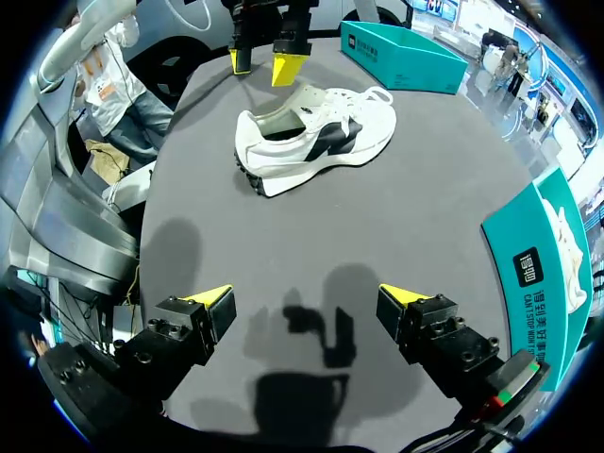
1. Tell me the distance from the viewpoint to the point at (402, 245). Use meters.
The point at (402, 245) sits about 0.256 m away.
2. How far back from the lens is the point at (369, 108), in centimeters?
26.9 cm from the camera.
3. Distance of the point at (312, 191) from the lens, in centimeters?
Looks like 30.3 cm.
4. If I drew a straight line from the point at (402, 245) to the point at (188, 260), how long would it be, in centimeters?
About 31.8 cm, straight-line.
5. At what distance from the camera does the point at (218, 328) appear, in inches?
Somewhere near 3.2 in.
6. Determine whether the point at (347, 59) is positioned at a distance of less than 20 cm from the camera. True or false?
false
